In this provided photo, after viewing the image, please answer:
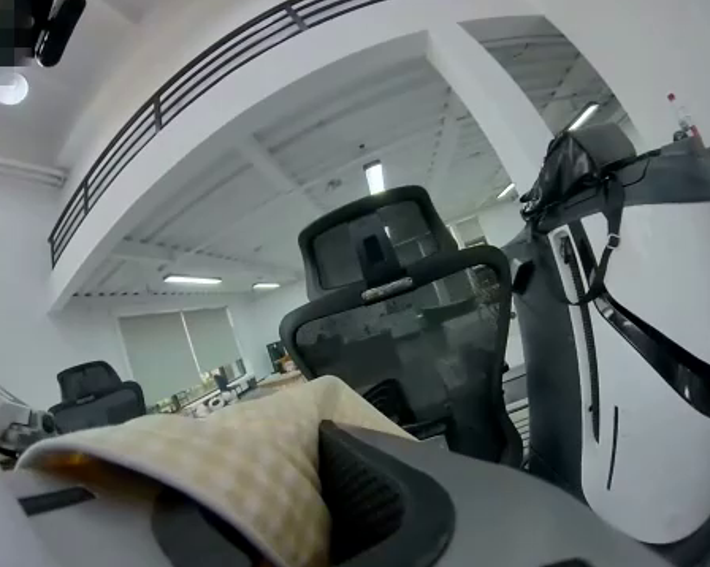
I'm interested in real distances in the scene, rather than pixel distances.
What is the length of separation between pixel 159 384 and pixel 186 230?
2.967m

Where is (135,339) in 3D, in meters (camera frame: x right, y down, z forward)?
(-3.761, 0.923, 3.025)

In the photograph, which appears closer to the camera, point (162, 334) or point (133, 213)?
point (133, 213)

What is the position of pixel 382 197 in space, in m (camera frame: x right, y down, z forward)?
(0.052, -0.154, 0.426)

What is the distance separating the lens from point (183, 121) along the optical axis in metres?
1.277

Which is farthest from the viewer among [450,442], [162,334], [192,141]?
[162,334]

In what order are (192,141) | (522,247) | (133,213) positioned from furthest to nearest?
(133,213)
(192,141)
(522,247)

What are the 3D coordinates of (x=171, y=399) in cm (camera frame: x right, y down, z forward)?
(-334.5, 215.2, 333.2)

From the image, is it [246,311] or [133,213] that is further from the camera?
[246,311]

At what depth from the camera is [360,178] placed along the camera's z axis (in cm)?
312.9

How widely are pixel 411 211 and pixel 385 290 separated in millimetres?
160

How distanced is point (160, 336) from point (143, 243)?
2274mm

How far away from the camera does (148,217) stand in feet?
6.264

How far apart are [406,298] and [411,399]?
0.263m

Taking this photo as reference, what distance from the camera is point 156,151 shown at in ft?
4.341

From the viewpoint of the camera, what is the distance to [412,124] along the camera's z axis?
240.9 cm

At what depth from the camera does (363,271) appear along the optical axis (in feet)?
1.401

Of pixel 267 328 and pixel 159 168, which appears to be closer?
pixel 159 168

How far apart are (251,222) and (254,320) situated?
7.967 feet

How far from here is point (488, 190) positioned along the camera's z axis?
166.91 inches

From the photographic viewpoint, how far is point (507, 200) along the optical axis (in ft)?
14.206

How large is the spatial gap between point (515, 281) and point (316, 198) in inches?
114.66

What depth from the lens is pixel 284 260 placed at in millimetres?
4359
